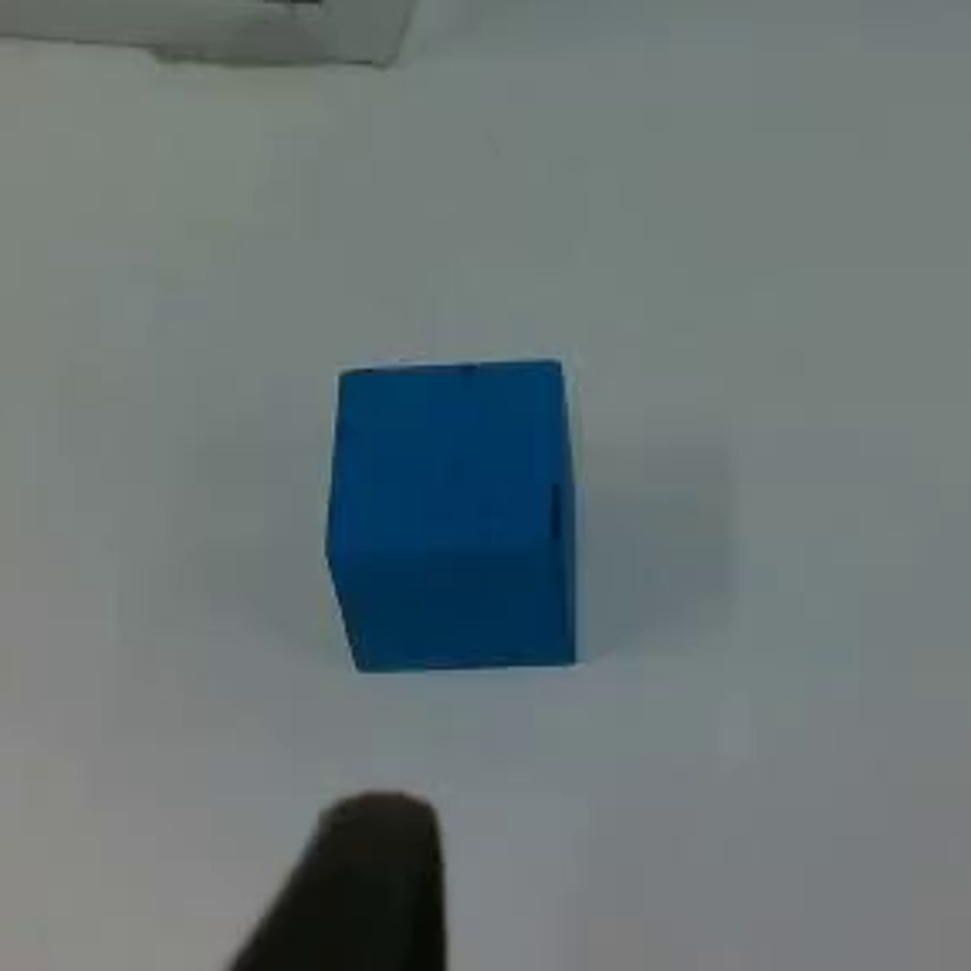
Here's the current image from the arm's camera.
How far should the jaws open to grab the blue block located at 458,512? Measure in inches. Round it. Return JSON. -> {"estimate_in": 2}
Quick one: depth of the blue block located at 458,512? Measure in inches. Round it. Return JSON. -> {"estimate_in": 16}
